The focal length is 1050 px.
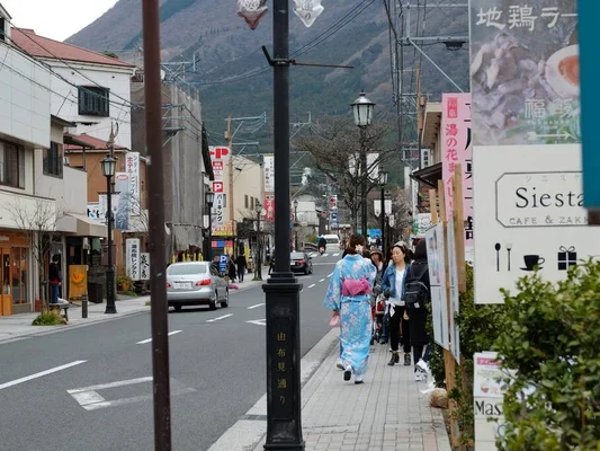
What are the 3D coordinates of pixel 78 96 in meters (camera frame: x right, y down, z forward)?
(-11.70, -6.80, 55.51)

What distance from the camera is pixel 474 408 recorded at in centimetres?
657

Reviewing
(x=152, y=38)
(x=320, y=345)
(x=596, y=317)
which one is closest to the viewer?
(x=596, y=317)

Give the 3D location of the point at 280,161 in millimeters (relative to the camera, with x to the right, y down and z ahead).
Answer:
(-160, -530, 8767)

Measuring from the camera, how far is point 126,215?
4598cm

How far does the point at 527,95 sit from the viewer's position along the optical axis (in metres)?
6.46

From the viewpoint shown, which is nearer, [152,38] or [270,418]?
[152,38]

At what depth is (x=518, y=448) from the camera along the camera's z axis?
3.64 metres

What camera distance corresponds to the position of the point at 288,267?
8954mm

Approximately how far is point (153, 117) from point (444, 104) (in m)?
6.75

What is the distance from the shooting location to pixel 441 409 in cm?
1162

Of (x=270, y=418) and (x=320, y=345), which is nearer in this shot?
(x=270, y=418)

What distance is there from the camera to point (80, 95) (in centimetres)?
5560

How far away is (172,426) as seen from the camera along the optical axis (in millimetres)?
11430

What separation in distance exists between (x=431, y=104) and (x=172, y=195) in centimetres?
2755

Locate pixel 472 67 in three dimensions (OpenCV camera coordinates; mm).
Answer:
(1066, -979, 6498)

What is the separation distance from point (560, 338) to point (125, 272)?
4824 centimetres

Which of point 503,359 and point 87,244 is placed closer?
point 503,359

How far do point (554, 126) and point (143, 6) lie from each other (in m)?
2.62

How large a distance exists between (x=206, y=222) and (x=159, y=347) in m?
69.0

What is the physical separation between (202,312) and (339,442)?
81.6 feet

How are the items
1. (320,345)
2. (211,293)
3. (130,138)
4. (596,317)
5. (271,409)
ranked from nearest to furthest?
(596,317)
(271,409)
(320,345)
(211,293)
(130,138)

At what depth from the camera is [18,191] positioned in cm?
3753
